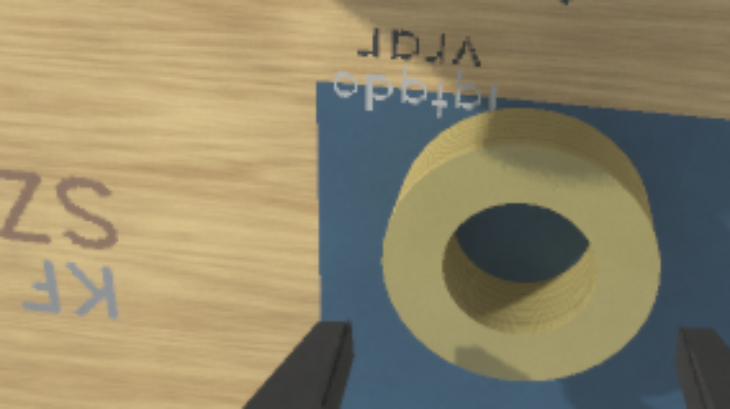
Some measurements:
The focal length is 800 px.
Does pixel (453,9) sit on the left-hand side of the gripper in this picture?
[A] Yes
[B] No
A
depth of the roll of tape located at (507,309)
[A] 0.32 meters
[B] 0.18 meters
[C] 0.06 meters
[D] 0.10 meters
B
By how much should the gripper move forward to bring its tips level with pixel (453,9)?
[A] 0.07 meters
[B] 0.04 meters
B
Looking at this wrist-camera photo, should the end effector go up or down to be pointed right at pixel (453,9)?
[A] up
[B] down
A
